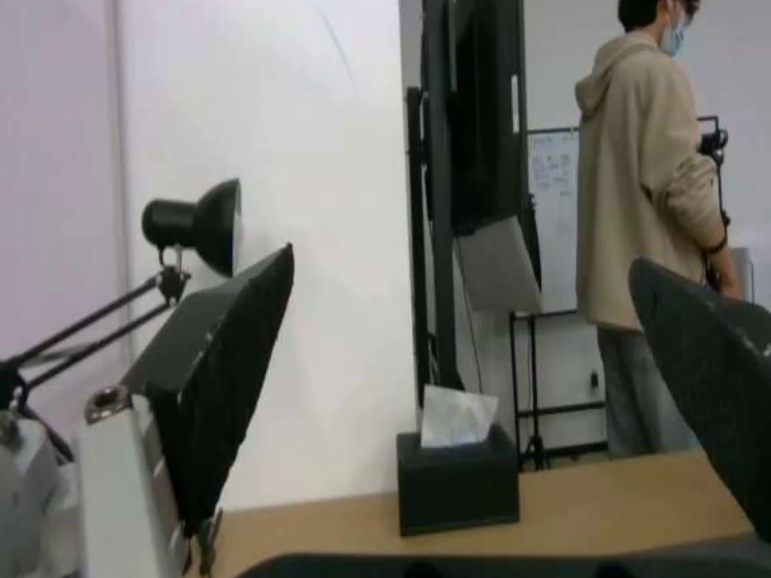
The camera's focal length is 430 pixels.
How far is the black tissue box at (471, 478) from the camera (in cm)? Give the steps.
Real span ≈ 19.5 cm
Endpoints: (398, 485), (517, 474)
Span in the image = √((517 - 398)² + (485 - 474)²) = 120 px
Depth = focal length × real span / span in the image = 430 × 19.5 / 120 = 69.9 cm
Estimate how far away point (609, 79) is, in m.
1.402
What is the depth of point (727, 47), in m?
3.309
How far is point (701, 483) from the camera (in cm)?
78.1
